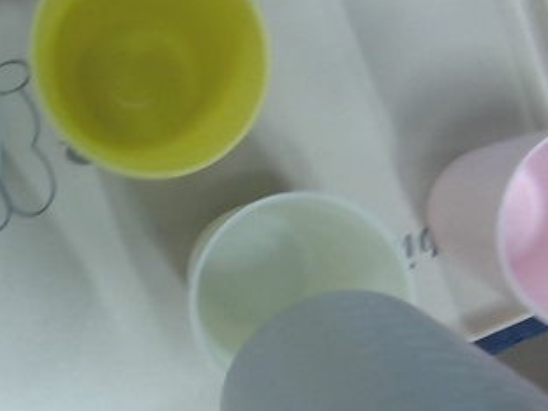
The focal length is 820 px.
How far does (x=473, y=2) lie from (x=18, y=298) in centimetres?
23.0

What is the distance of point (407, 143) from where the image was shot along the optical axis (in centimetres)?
36.4

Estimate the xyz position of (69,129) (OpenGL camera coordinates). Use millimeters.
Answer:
(-65, 24, -256)

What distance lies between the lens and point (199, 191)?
343mm

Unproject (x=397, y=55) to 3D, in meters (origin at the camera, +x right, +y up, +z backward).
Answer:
(0.051, 0.063, -0.359)

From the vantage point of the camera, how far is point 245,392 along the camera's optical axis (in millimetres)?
161

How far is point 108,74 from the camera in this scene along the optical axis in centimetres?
32.0

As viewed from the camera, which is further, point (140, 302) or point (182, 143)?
point (140, 302)

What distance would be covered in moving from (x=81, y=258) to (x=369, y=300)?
0.609 feet

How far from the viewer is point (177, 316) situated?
1.131ft

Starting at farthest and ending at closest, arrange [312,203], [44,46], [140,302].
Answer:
[140,302] > [312,203] > [44,46]

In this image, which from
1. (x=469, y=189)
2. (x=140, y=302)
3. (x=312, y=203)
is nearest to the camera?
(x=312, y=203)

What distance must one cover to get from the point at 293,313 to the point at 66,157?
181 mm

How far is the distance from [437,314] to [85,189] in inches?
6.50

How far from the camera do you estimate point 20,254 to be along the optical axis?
1.073ft

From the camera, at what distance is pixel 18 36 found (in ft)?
1.05

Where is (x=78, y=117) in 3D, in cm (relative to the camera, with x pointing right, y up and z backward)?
(-6.9, 3.1, -28.5)

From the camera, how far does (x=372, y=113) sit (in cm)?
35.9

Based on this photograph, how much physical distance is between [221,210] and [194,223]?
1.2 cm

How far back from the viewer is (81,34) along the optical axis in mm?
293

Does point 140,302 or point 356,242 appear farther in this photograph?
point 140,302

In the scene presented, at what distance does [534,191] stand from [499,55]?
0.199 ft

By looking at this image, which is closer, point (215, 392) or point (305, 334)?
point (305, 334)
